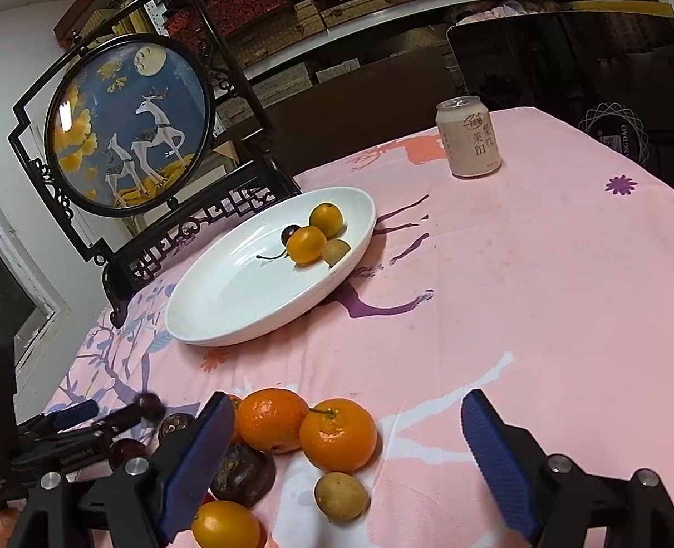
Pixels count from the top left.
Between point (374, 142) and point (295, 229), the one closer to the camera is point (295, 229).
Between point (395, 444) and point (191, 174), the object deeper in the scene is point (191, 174).
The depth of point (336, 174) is 0.58 metres.
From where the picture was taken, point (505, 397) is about 0.16 metres away.
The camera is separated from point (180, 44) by 0.41 metres.
